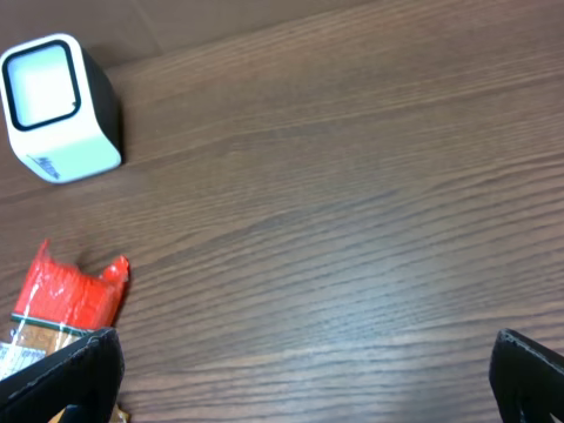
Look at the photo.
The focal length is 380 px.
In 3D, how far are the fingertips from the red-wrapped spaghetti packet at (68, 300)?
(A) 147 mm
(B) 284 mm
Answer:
B
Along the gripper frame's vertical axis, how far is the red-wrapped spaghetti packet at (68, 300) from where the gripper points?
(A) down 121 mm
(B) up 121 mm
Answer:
A
